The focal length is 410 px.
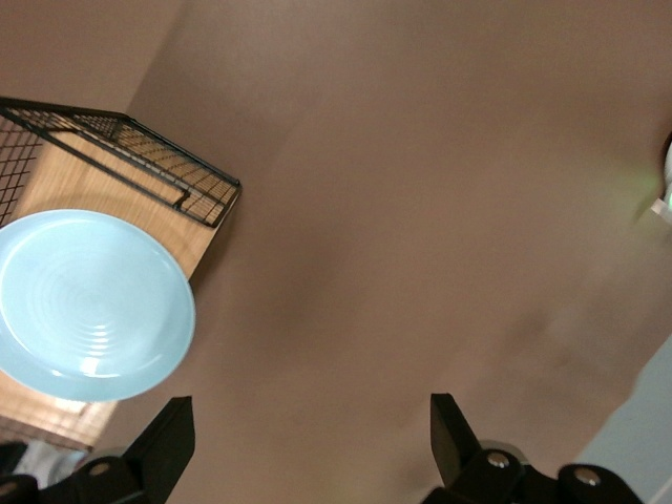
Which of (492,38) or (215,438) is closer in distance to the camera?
(492,38)

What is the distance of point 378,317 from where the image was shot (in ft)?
1.98

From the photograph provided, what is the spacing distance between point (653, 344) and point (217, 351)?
2.379ft

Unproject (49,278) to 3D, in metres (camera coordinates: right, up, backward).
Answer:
(-0.254, -0.022, -0.354)

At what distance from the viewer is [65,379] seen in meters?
0.39

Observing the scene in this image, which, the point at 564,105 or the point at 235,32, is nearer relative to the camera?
the point at 235,32

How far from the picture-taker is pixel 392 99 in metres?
0.51

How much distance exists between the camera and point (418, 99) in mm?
515

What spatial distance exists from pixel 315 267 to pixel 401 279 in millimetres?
127

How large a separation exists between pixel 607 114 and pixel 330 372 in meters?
0.54

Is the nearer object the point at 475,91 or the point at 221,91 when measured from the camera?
the point at 221,91

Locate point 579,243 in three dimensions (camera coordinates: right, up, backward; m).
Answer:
(0.365, 0.016, -0.612)

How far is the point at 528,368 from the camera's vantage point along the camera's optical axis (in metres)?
0.67

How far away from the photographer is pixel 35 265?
346mm

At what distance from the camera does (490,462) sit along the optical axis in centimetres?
10.2

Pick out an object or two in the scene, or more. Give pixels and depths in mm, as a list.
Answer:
- plate [89, 305]: 369 mm

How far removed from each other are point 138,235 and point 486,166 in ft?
1.45

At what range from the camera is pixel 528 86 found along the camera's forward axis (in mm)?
530
